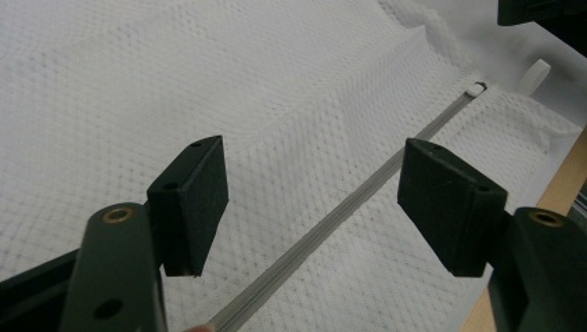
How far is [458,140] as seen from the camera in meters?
0.24

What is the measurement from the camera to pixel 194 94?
214 mm

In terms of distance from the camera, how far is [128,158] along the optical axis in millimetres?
182

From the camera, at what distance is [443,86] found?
26.6 cm

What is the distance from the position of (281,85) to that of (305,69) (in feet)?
0.09

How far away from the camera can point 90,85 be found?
199mm

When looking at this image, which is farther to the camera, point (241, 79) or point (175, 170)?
point (241, 79)

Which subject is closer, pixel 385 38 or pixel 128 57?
pixel 128 57

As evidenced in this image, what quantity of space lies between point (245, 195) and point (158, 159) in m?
0.06

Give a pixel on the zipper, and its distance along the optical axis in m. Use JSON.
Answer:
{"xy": [346, 208], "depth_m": 0.196}

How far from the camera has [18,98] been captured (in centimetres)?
18.4

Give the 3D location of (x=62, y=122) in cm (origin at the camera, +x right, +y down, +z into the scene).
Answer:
(-14.2, -2.7, 18.4)

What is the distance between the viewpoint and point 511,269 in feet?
0.23

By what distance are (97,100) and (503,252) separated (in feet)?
0.74

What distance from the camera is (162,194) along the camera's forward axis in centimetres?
7.5

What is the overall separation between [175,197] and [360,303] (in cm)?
13.7

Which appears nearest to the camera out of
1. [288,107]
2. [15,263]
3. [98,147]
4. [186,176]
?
[186,176]

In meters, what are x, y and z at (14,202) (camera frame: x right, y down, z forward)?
(-0.147, 0.019, 0.157)
